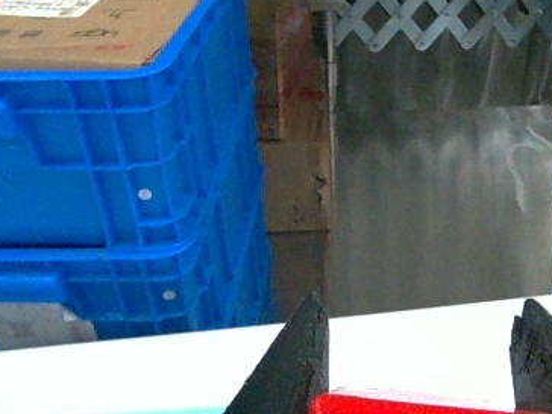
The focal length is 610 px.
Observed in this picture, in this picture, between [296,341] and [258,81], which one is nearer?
[296,341]

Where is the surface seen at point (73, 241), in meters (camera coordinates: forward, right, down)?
(0.533, -0.165, 0.028)

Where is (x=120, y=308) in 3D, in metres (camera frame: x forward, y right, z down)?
(0.564, -0.134, 0.089)

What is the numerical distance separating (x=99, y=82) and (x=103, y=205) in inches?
4.12

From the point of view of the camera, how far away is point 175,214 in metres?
0.512

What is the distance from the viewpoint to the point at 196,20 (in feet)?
1.773

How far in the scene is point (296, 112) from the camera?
102.7 centimetres

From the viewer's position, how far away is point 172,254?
1.688 ft

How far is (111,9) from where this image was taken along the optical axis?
0.602 metres

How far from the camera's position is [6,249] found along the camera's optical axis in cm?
53.9

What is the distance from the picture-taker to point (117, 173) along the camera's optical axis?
0.489 metres

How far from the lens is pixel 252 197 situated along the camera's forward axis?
850 mm

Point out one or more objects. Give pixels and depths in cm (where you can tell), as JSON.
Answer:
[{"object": "reflective steel tier", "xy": [475, 193]}, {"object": "blue box", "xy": [35, 163], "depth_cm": 48.6}]

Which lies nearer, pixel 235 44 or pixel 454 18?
pixel 235 44

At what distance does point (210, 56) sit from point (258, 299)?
41.3cm

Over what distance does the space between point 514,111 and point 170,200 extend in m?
1.123

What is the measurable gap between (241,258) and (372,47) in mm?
788
